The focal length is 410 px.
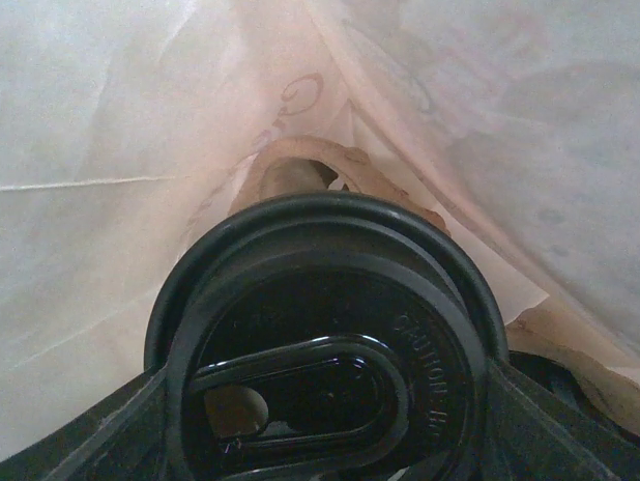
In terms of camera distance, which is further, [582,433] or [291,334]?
[291,334]

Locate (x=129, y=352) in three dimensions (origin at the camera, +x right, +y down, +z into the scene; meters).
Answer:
(-0.085, 0.050, 0.180)

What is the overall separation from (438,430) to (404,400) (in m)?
0.011

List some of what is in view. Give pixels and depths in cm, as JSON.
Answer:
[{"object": "takeout coffee", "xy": [327, 352], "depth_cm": 8.4}]

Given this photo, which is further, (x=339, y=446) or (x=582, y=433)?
(x=339, y=446)

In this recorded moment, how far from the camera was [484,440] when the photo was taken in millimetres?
89

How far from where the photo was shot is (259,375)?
0.086 metres

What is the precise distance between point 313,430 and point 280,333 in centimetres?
2.5

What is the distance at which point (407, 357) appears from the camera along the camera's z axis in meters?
0.086

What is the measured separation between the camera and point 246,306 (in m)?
0.084

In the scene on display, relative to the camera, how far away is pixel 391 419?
0.088 meters

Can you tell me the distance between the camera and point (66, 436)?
6.2cm

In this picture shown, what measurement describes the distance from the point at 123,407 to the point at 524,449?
0.253ft

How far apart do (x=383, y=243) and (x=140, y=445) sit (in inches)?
2.57

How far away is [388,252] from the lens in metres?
0.084

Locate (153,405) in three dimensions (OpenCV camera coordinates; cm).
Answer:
(-3.4, 3.4, 8.3)

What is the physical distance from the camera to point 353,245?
0.083 meters
